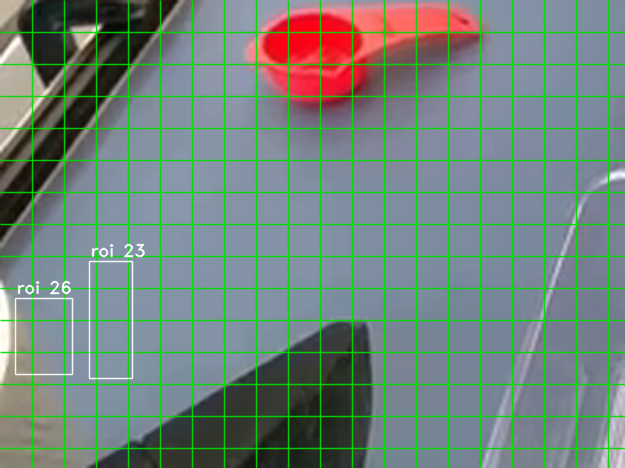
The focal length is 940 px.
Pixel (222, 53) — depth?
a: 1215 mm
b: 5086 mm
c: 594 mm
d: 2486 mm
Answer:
c
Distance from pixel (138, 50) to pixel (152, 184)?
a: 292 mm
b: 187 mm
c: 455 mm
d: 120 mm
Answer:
d
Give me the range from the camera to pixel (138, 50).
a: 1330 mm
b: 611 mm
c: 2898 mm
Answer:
b
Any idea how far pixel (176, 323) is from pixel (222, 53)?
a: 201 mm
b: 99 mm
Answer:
a
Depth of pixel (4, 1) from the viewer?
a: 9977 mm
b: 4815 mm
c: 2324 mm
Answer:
c
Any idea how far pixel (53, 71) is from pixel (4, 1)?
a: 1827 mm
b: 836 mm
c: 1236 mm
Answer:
a
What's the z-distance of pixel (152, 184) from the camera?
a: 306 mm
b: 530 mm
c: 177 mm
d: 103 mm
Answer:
b
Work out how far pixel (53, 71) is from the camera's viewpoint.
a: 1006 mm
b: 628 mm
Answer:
b
